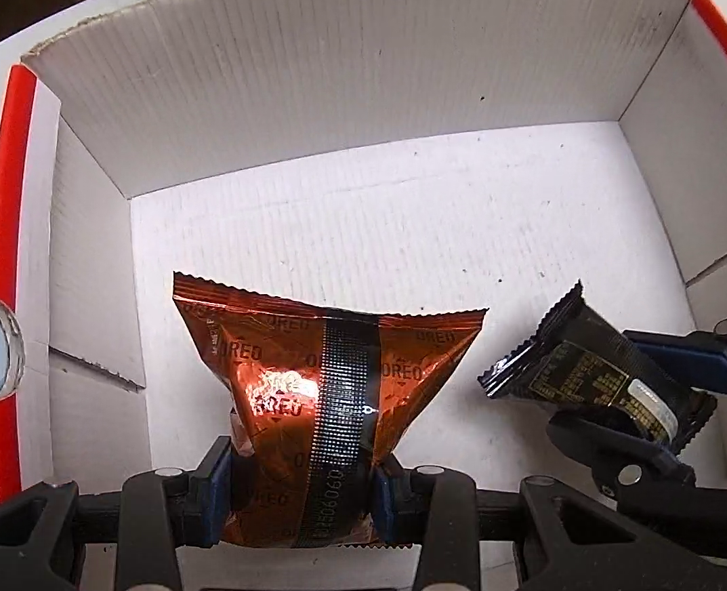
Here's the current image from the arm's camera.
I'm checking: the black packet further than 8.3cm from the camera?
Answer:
yes
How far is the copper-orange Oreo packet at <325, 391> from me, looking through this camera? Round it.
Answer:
approx. 12cm
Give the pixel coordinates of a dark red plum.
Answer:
I'd need a view that shows the dark red plum, and this one doesn't.
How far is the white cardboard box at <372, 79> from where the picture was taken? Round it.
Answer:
approx. 20cm
